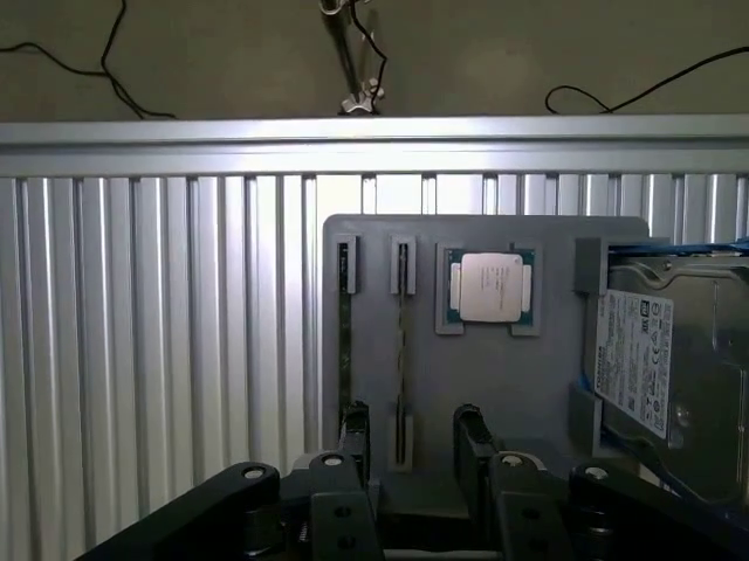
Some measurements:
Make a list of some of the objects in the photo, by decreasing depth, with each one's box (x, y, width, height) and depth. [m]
gray plastic tray: [322, 215, 326, 264]; 0.295 m
silver computer processor: [449, 252, 83, 71]; 0.280 m
silver hard drive: [587, 255, 162, 252]; 0.194 m

